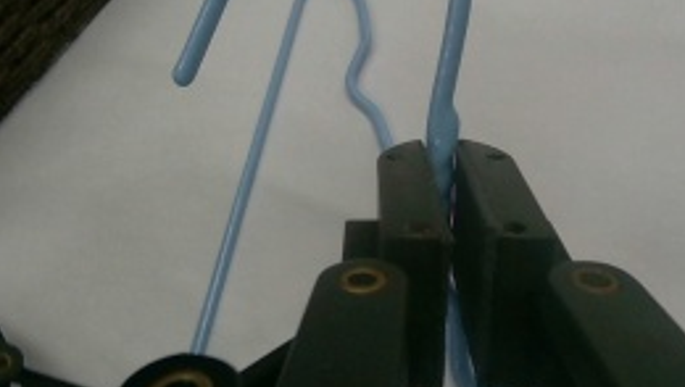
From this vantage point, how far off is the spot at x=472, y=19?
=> 23.1cm
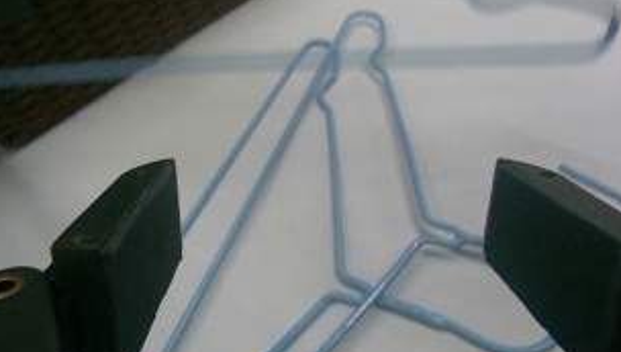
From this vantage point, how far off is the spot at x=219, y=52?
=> 38.0cm
